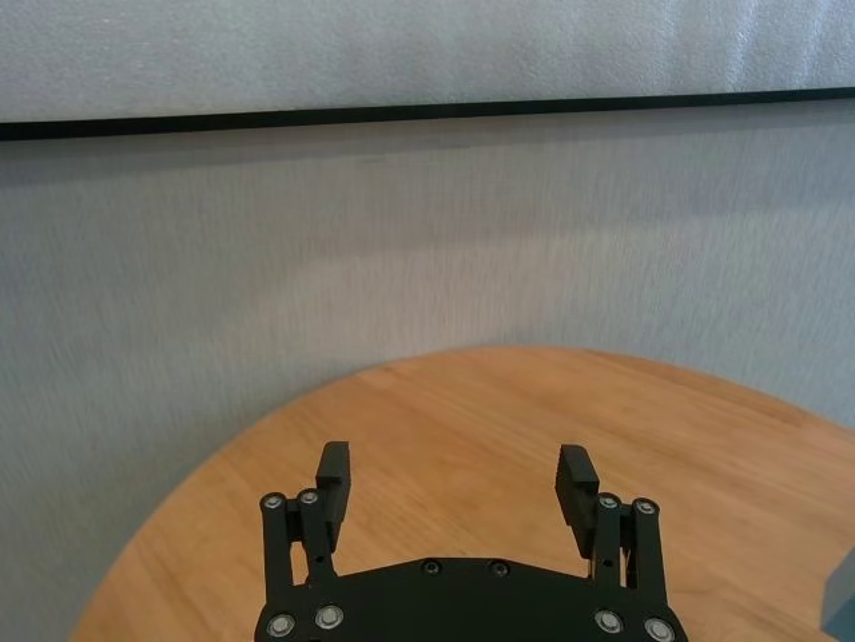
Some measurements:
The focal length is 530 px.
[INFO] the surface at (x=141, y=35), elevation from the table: 30.0 cm
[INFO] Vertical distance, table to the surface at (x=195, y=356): 4.2 cm
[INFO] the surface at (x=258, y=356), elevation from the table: 3.1 cm
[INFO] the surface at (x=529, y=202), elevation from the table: 15.1 cm
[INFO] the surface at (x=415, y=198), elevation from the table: 16.6 cm
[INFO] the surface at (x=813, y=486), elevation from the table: 0.0 cm
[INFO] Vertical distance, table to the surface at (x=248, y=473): 0.0 cm
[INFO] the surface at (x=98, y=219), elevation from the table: 17.6 cm
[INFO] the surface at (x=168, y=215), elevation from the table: 17.3 cm
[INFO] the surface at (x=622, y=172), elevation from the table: 17.3 cm
